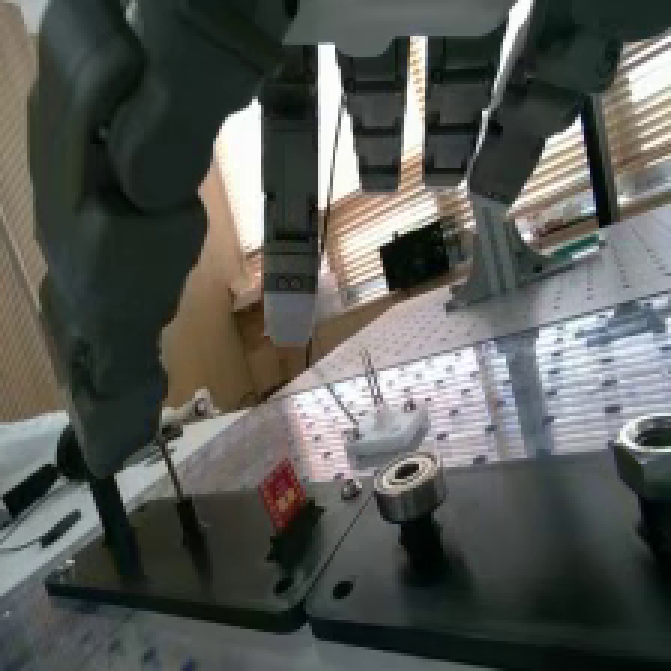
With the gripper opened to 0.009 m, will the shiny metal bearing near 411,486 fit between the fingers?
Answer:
No.
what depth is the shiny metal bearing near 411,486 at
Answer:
0.127 m.
